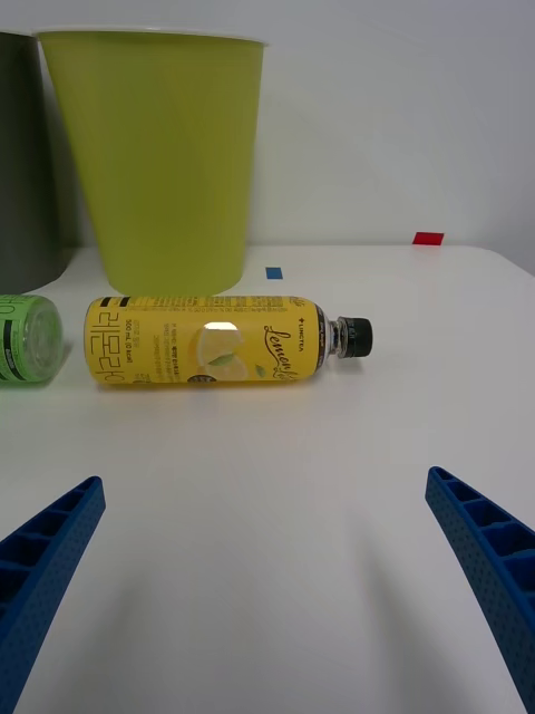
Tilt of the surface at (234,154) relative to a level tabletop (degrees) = 83
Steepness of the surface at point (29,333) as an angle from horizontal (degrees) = 89
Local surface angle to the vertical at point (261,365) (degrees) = 6
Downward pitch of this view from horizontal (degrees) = 33
